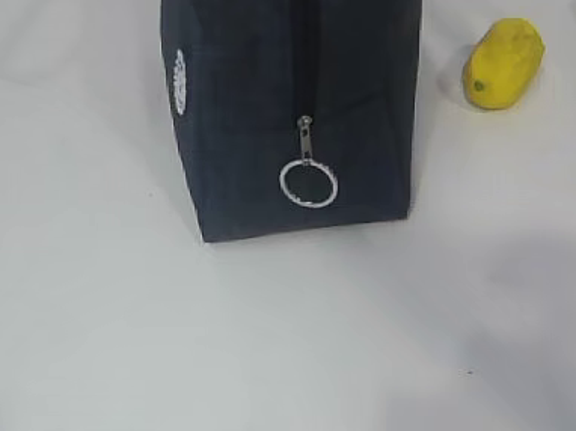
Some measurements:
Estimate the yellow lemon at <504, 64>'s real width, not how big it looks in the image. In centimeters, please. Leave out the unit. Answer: 4.2
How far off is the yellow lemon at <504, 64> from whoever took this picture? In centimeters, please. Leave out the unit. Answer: 46.8
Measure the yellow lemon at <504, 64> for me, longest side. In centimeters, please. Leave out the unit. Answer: 6.1
